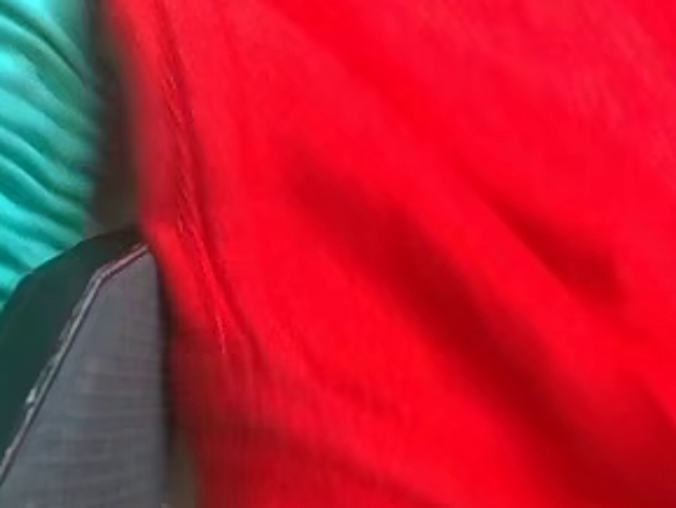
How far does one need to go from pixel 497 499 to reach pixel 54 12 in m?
0.064

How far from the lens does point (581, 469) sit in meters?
0.100

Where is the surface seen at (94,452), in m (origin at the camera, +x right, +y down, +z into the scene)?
(-0.018, 0.015, 0.072)

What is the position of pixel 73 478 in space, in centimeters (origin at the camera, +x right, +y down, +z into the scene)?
(-1.9, 1.6, 6.9)

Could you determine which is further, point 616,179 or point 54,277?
point 616,179

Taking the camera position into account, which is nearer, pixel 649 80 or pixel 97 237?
pixel 97 237

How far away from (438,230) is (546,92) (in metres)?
0.028

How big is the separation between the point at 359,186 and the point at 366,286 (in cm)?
1.1

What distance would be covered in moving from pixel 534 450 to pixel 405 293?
0.022 m

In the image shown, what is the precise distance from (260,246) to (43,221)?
0.065ft

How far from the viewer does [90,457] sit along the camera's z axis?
2.80 inches

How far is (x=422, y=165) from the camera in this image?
0.337ft

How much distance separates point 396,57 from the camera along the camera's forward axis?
0.106 m

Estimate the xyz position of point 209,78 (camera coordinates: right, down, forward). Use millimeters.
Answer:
(-12, -17, 89)

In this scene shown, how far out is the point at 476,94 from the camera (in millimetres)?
111

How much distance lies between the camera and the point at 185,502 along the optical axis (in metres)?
0.093

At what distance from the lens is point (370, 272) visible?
96mm

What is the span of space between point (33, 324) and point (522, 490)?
0.173 feet

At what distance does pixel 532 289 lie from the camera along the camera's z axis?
10.4 centimetres

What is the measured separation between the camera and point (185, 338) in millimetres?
85
